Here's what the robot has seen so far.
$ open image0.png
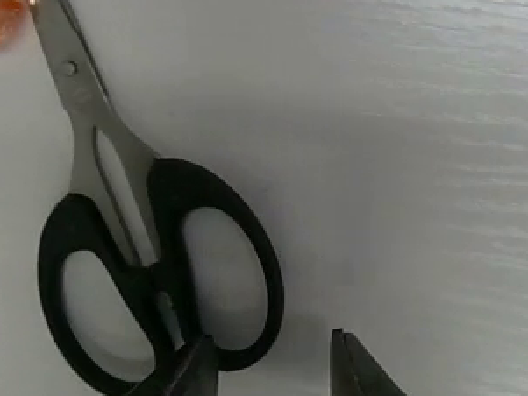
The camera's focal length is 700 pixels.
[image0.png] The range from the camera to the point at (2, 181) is 0.172 metres.
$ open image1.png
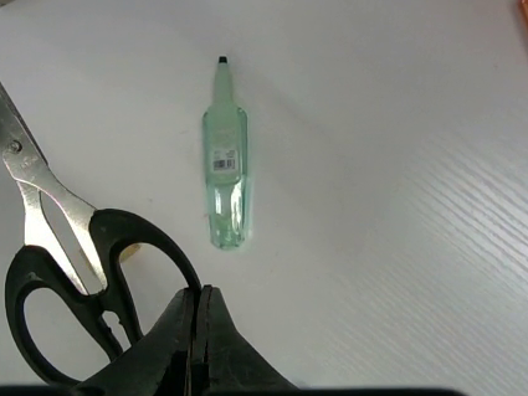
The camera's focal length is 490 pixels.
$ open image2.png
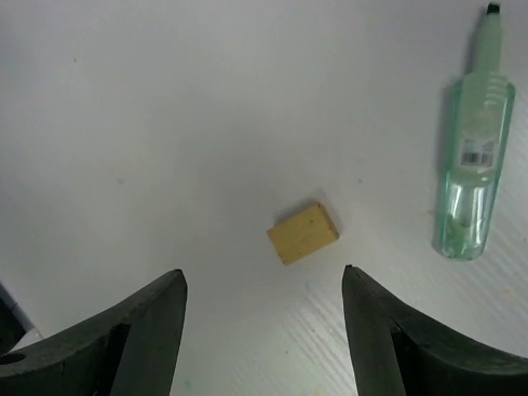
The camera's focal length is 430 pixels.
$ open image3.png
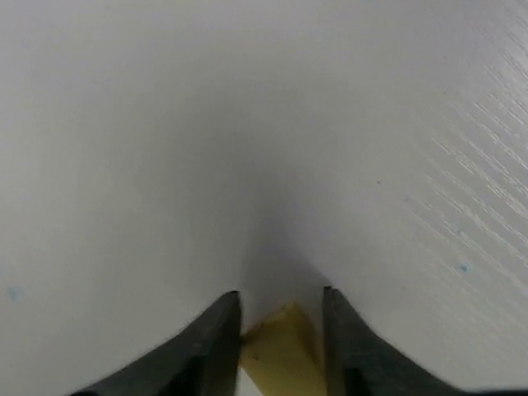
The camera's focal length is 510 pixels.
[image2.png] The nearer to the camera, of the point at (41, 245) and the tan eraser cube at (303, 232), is the tan eraser cube at (303, 232).
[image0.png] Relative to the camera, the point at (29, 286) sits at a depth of 0.176 metres.
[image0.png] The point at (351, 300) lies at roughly 0.162 metres from the camera.
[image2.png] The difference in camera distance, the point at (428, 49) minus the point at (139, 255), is -0.067 metres.
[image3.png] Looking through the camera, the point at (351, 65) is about 0.133 metres away.
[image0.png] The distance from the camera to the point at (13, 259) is 0.175 metres.
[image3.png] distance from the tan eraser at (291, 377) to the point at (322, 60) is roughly 0.086 metres
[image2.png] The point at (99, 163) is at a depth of 0.276 metres.
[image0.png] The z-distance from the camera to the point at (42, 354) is 0.178 metres.
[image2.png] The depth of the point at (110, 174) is 0.274 metres.
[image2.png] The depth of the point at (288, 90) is 0.230 metres.
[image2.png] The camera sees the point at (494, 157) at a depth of 0.189 metres.
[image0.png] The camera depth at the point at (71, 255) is 0.172 metres.
